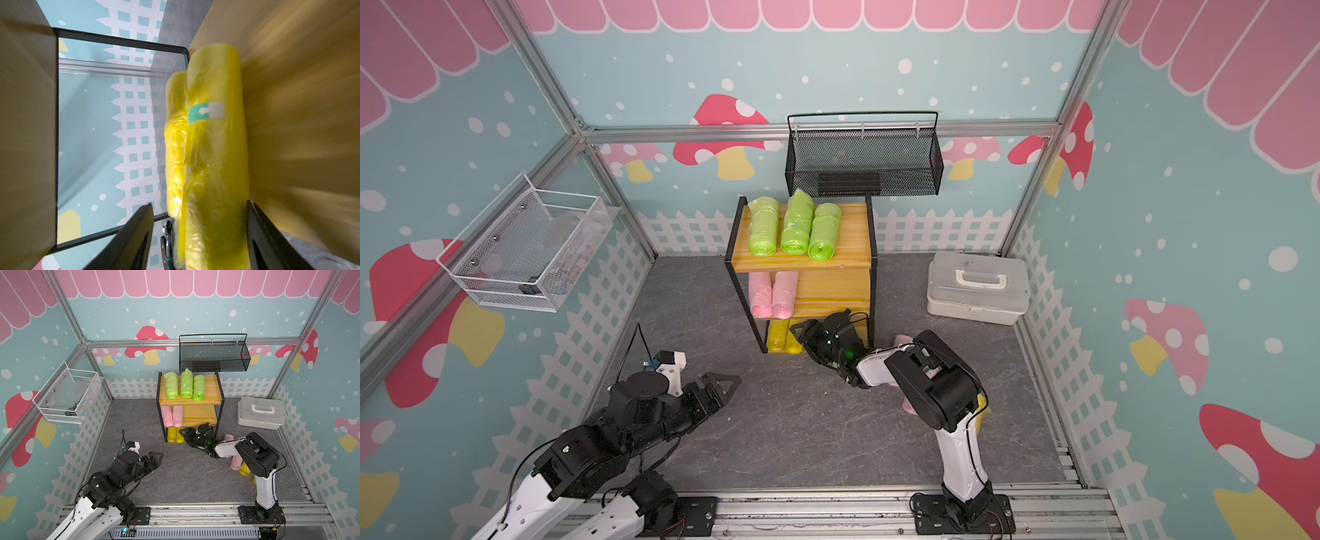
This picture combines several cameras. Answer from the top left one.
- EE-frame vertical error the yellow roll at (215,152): Up by 4 cm
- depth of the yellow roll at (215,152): 9 cm
